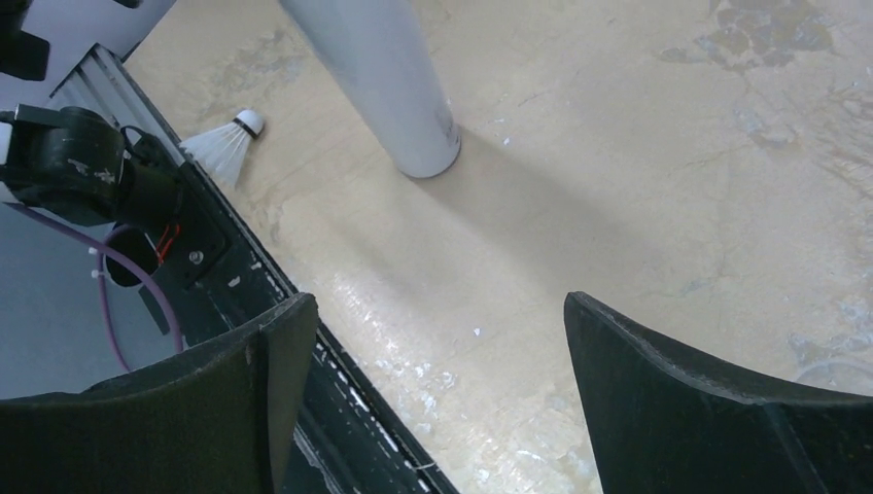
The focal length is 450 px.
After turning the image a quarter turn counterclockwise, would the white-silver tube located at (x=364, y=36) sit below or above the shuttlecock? above
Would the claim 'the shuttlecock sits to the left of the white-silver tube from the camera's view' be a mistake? no
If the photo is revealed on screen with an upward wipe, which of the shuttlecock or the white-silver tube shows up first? the shuttlecock
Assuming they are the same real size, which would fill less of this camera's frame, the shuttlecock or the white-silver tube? the shuttlecock
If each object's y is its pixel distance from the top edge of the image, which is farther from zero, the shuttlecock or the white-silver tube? the shuttlecock
